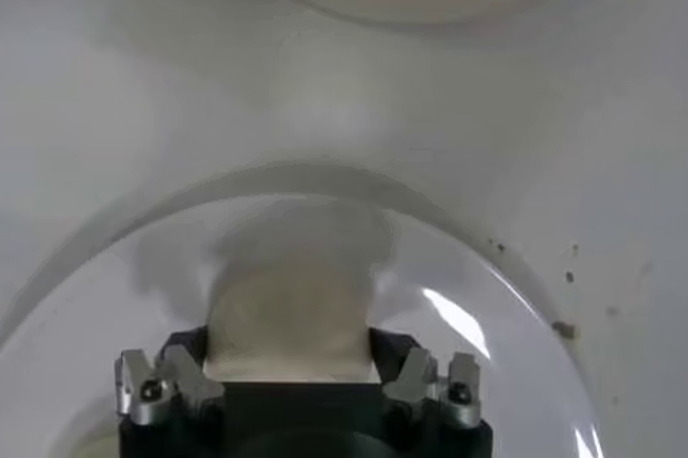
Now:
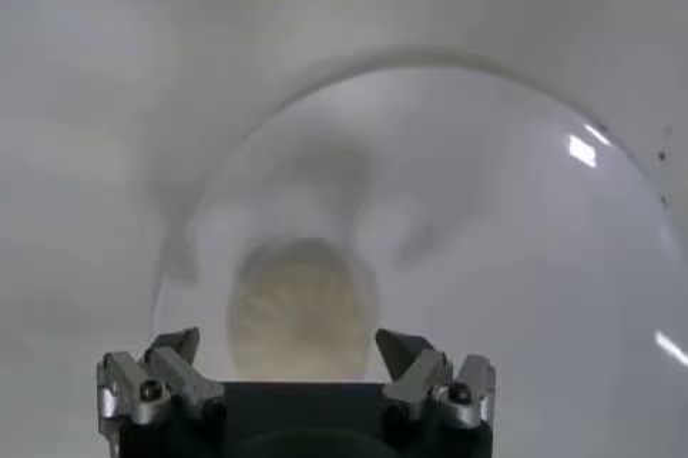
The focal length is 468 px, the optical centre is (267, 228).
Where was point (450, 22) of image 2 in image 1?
[325, 127]
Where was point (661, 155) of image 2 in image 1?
[568, 276]
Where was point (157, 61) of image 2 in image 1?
out of view
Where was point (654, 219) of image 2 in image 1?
[558, 359]
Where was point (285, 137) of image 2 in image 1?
[115, 274]
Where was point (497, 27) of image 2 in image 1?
[379, 133]
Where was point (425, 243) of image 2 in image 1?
hidden
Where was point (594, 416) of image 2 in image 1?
out of view
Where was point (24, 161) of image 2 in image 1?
out of view
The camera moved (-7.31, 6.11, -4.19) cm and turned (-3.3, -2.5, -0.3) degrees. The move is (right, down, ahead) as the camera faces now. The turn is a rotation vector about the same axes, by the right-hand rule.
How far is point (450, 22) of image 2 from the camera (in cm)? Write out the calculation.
In image 1: (325, 127)
Lens distortion: small
With the camera's turn undone = (325, 127) rotated by (3.3, 2.5, 0.3) degrees = (347, 98)
Shift in x = 347 − 450 = -103 px
Pixels from centre = 347 − 267 = 80 px
Depth = (focal length × move right − pixels from centre × move ahead) / shift = (468 × (-7.31) − 80 × (-4.19)) / (-103) = (-3421.08 − (-335.2)) / (-103) = -3085.88 / (-103) = 30.0 cm
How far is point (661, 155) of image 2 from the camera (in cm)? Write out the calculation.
In image 1: (568, 276)
Lens distortion: small
With the camera's turn undone = (568, 276) rotated by (3.3, 2.5, 0.3) degrees = (596, 252)
Shift in y = 252 − 155 = 97 px
Pixels from centre = 252 − 228 = 24 px
Depth = (focal length × move down − pixels from centre × move ahead) / shift = (468 × 6.11 − 24 × (-4.19)) / 97 = (2859.48 − (-100.56)) / 97 = 2960.04 / 97 = 30.5 cm
